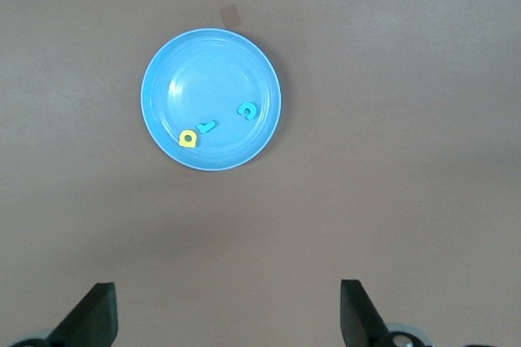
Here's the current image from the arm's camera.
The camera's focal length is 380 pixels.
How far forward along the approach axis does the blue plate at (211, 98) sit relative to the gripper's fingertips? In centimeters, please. 39.2 cm
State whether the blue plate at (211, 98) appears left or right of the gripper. left
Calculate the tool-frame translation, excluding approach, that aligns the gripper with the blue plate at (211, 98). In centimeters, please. left 5.3 cm / up 9.7 cm
